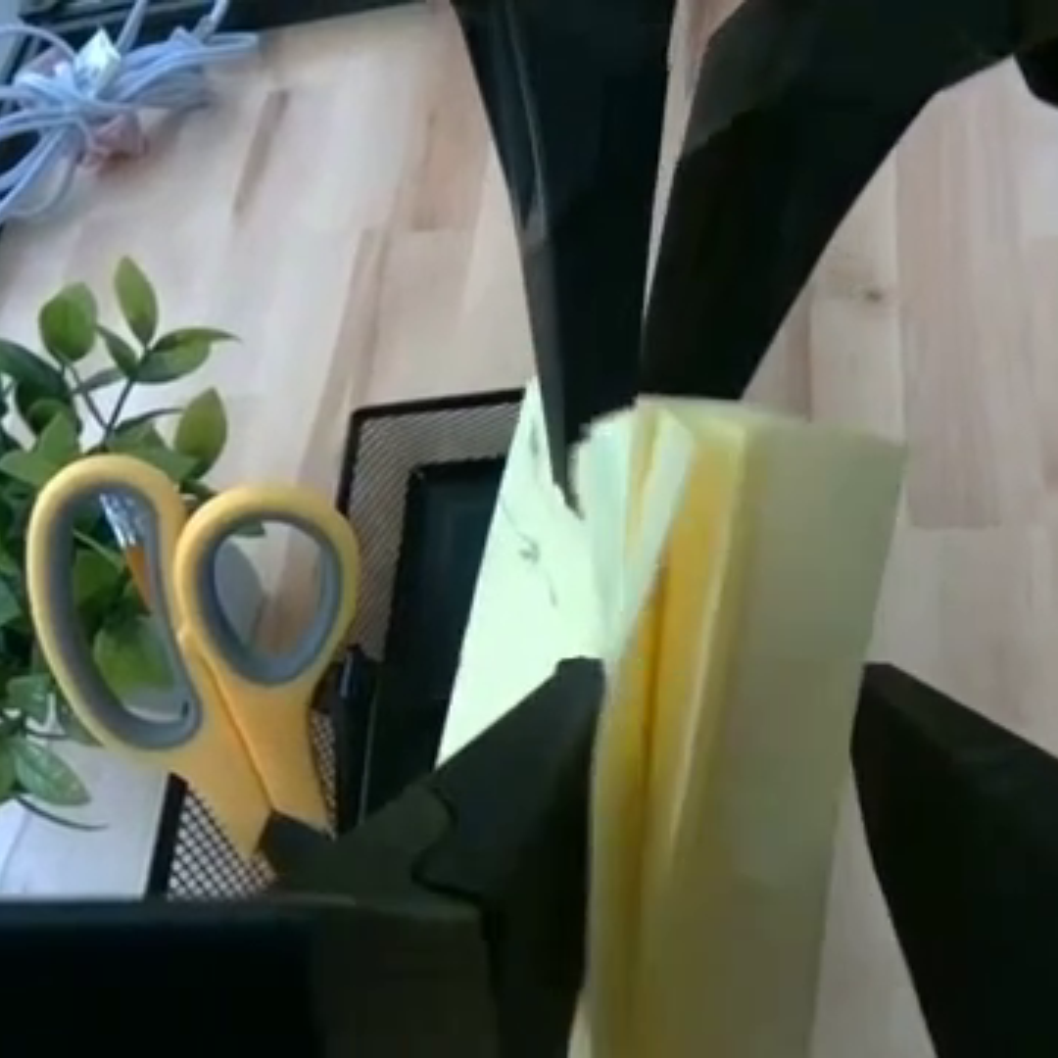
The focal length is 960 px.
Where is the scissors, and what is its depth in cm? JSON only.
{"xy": [236, 739], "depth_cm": 22.3}
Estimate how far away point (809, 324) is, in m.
0.355
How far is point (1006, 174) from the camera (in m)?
0.360
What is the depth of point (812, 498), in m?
0.081
